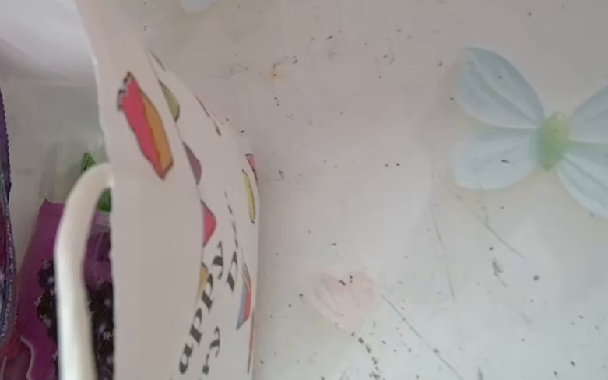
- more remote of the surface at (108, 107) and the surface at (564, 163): surface at (564, 163)
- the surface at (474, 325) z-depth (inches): 12.9
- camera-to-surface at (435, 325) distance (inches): 13.0
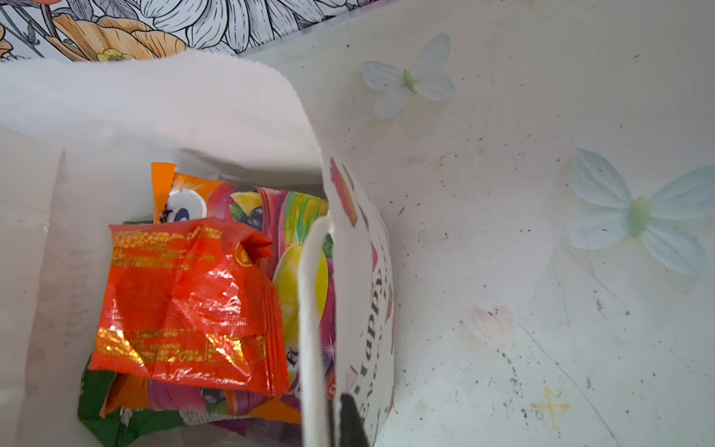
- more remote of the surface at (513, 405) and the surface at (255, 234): surface at (513, 405)
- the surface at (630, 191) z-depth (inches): 11.7
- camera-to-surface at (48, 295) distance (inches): 7.2
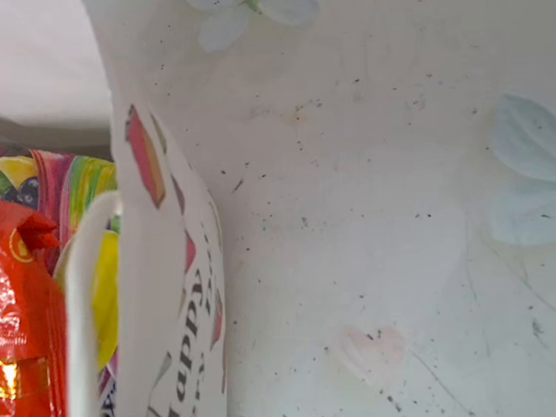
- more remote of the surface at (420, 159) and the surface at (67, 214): surface at (420, 159)
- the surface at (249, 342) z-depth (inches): 12.8
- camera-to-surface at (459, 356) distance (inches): 12.3
